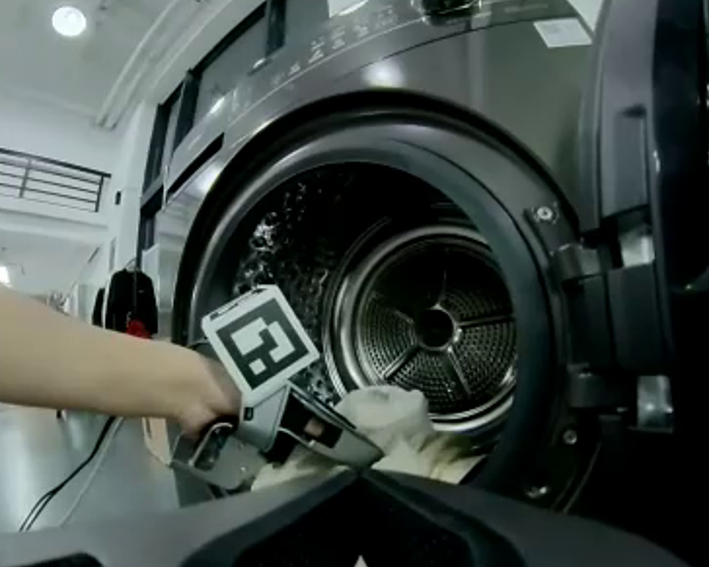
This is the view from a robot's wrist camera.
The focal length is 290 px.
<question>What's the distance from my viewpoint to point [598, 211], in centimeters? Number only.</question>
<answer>11.5</answer>
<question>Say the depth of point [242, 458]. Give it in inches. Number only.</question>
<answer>8.3</answer>
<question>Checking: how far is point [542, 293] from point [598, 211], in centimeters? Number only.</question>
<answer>6.9</answer>
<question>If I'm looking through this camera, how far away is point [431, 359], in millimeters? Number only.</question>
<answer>657</answer>
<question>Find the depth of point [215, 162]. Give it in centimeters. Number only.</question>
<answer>35.1</answer>
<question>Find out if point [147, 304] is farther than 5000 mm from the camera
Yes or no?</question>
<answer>no</answer>
